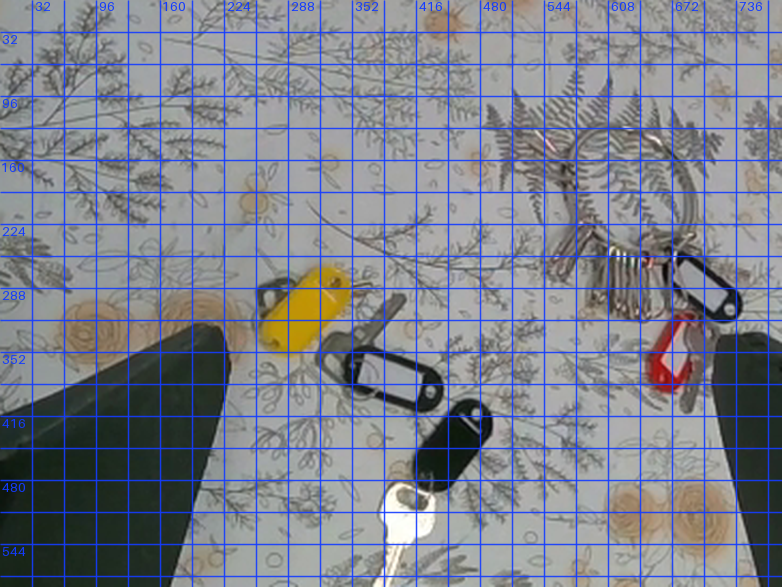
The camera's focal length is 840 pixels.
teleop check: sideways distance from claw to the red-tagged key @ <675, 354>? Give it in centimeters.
10.4 cm right.

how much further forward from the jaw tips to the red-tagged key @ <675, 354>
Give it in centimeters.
Roughly 15.6 cm.

